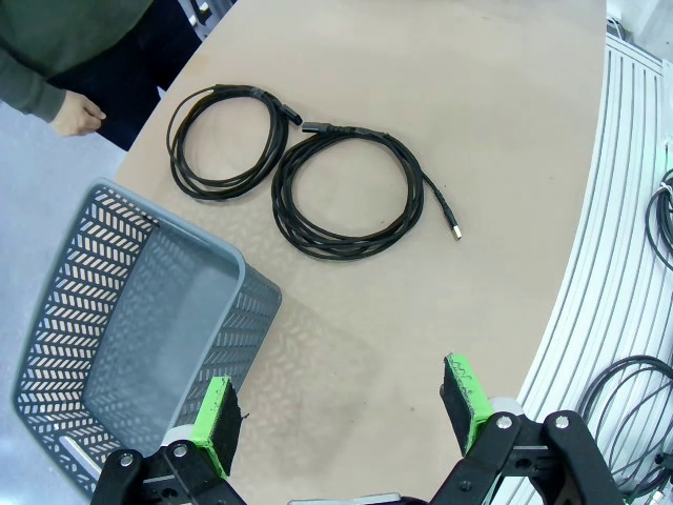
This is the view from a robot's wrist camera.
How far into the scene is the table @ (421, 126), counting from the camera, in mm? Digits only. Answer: 432
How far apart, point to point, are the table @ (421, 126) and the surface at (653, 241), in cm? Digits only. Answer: 40.7
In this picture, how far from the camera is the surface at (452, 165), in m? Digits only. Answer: 0.417
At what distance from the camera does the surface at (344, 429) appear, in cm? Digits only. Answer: 36.4
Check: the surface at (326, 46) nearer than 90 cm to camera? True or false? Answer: True.
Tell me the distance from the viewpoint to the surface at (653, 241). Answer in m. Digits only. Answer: 0.433
